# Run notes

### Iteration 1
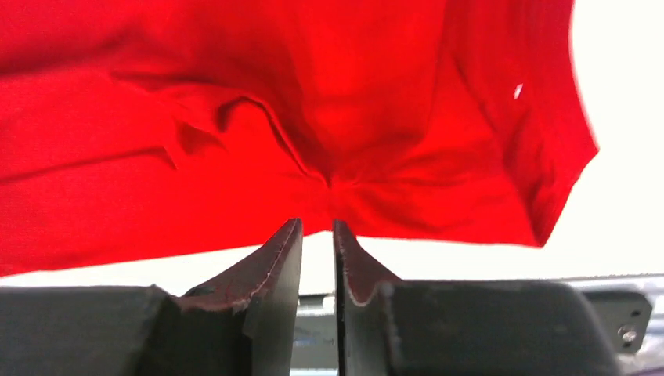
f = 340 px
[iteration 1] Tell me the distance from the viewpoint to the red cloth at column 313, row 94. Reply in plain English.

Looks like 19.6 centimeters.

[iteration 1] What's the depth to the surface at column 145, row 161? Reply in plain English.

Its depth is about 24.4 centimeters.


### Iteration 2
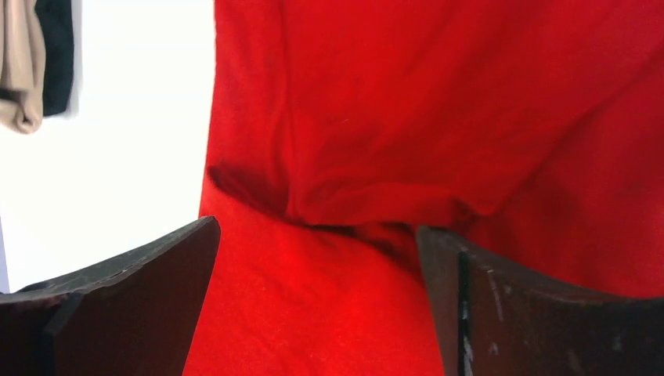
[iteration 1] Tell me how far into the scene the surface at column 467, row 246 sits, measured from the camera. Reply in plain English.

About 24.9 centimeters from the camera.

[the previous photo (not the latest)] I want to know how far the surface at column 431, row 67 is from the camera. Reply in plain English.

Looks like 17.7 centimeters.

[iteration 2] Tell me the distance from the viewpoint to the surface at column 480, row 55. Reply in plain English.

Approximately 13.8 centimeters.

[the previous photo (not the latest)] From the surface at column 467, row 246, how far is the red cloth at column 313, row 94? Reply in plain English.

It comes to 15.8 centimeters.

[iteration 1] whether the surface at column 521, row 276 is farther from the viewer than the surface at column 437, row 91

Yep.

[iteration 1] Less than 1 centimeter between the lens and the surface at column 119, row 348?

Nope.

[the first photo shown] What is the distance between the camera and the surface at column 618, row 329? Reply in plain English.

Depth: 26.2 centimeters.

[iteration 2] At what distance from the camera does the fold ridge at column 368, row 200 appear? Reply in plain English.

Somewhere near 16.9 centimeters.

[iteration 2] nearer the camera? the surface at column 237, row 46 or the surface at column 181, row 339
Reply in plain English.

That would be the surface at column 181, row 339.

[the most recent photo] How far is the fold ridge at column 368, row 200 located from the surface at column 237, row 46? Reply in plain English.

Close to 12.2 centimeters.

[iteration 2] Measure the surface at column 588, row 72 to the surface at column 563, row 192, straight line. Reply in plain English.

About 4.5 centimeters, straight-line.

